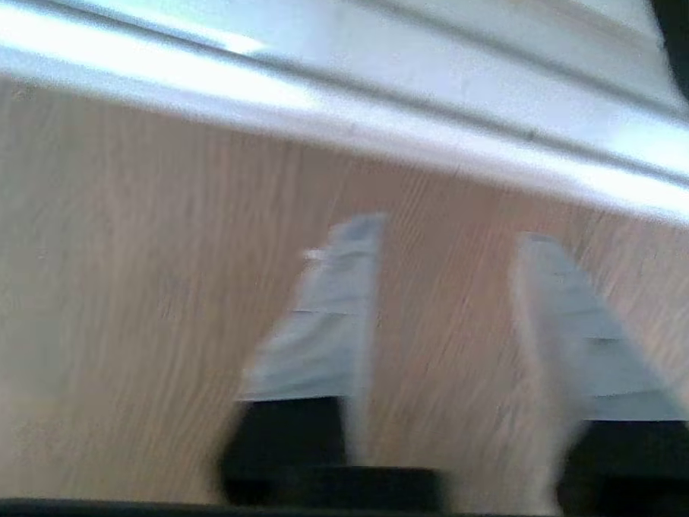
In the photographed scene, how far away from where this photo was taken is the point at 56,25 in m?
0.222

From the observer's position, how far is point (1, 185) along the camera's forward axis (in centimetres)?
30.6

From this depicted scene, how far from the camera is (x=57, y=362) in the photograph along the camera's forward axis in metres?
0.368

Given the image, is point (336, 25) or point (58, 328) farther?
point (58, 328)

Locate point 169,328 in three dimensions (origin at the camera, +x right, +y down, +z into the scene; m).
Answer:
(-0.127, 0.052, 0.382)

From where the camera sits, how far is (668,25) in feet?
0.875

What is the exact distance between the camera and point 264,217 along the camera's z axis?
1.184 feet

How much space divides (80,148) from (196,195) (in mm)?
69

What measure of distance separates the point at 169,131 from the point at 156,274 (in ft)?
0.329

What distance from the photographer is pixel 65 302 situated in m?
0.350

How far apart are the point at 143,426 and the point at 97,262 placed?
0.152 meters

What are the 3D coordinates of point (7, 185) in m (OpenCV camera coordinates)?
(-0.192, -0.042, 0.307)

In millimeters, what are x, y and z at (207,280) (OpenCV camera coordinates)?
(-98, 16, 371)

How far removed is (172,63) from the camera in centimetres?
24.0

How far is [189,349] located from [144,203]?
0.400 ft

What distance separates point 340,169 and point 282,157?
4.3 cm

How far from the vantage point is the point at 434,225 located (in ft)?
1.336

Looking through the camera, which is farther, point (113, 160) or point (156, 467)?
point (156, 467)

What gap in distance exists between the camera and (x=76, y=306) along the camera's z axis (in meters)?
0.353

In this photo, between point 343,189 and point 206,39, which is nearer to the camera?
point 206,39
